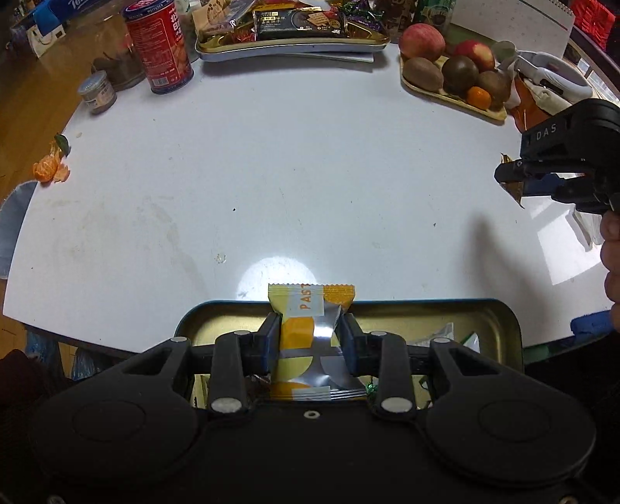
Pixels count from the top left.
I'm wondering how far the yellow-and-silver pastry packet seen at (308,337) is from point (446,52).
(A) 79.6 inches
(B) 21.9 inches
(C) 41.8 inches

B

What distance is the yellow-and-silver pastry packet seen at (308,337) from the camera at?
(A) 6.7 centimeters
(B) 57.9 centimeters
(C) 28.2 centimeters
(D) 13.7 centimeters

D

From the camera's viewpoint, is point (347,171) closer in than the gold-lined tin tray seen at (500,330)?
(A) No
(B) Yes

A

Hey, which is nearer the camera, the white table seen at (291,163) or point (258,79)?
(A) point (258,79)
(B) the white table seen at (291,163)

B

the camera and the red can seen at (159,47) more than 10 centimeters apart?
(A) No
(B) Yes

B

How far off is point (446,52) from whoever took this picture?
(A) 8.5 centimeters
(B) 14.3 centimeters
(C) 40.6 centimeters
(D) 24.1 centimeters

C

